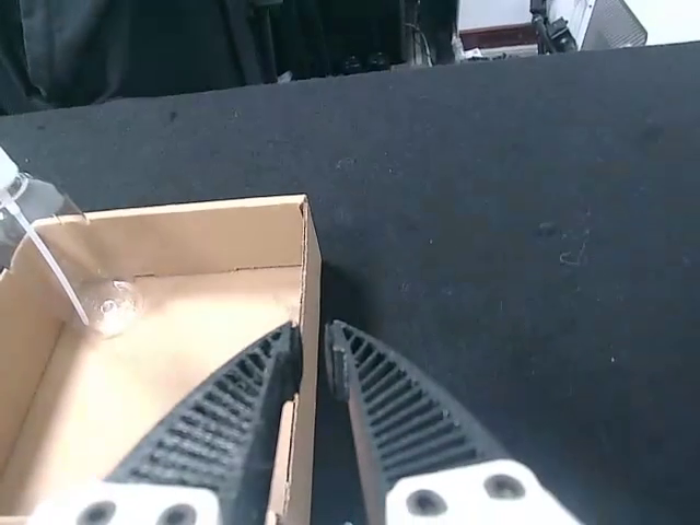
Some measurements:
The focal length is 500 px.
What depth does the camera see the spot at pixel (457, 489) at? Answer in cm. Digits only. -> 7.7
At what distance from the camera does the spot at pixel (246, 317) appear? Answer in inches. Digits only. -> 10.7
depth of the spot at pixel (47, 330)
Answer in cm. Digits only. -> 27.4
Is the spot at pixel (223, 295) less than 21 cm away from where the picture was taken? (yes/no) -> no
